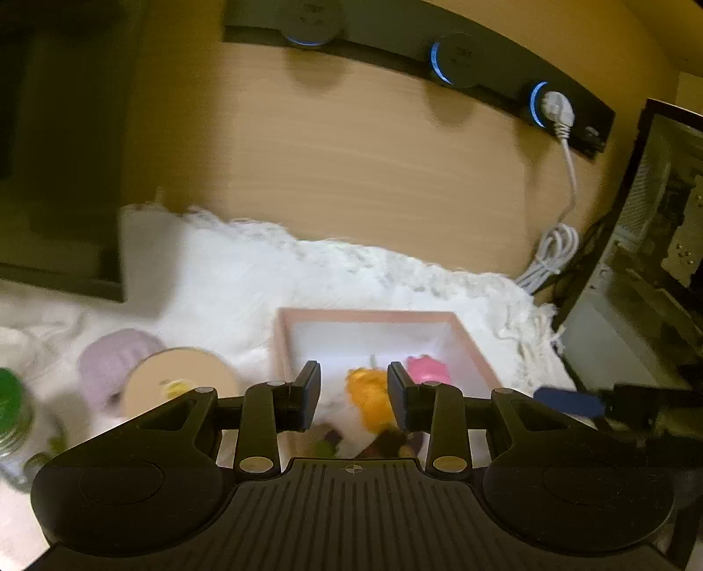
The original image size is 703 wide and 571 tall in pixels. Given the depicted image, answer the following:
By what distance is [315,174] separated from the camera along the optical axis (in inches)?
13.33

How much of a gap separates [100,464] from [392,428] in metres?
0.211

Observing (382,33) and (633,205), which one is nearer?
(382,33)

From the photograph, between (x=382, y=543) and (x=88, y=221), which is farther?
(x=88, y=221)

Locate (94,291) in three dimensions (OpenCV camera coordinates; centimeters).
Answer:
(-21.7, 0.3, 21.0)

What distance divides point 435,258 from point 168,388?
0.349 metres

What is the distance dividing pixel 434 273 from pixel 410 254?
0.041 metres

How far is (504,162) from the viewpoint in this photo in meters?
0.357

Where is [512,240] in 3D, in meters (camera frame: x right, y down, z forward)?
(0.219, -0.068, 0.424)

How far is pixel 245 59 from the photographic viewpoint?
0.837 feet

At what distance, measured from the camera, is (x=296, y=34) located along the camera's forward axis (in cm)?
22.4

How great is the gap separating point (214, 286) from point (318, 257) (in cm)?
11.9

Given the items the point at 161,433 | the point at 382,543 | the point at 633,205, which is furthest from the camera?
the point at 633,205

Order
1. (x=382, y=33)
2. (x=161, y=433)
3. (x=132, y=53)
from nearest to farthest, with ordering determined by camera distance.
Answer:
(x=161, y=433) < (x=132, y=53) < (x=382, y=33)

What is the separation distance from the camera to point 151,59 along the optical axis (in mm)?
229

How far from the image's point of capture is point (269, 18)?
21.9 cm

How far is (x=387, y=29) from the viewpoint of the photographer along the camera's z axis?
0.245 m

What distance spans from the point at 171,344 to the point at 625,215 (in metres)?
0.553

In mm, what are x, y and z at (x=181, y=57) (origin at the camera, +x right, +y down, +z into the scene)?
(-177, -234, 237)

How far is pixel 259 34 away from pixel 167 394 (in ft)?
1.039

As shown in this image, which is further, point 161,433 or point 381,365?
point 381,365

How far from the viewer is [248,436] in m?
0.068

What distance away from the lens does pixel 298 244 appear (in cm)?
35.0
